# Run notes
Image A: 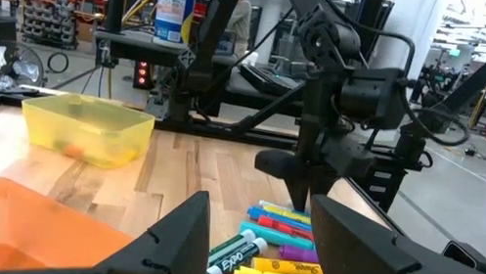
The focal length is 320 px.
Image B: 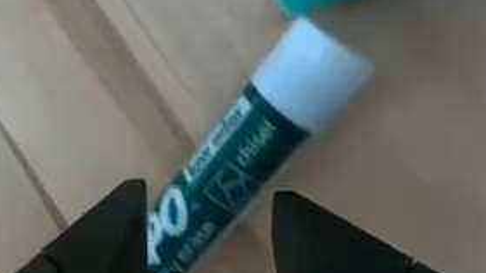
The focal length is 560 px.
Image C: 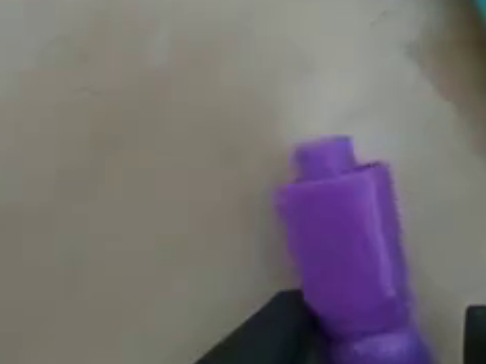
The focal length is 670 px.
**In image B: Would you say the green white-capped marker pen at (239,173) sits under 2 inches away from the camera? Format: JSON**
{"result": false}

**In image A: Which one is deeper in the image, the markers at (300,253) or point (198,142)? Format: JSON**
{"result": "point (198,142)"}

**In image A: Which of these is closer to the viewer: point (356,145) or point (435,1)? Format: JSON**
{"result": "point (356,145)"}

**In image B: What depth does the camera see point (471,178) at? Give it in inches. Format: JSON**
{"result_in": 4.8}

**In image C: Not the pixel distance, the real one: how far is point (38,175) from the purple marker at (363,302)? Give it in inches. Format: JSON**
{"result_in": 2.0}

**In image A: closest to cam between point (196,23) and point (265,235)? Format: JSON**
{"result": "point (265,235)"}

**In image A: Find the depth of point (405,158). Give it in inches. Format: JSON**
{"result_in": 32.5}

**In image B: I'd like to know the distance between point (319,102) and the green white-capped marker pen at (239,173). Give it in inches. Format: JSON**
{"result_in": 0.9}

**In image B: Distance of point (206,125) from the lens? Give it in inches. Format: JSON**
{"result_in": 5.2}

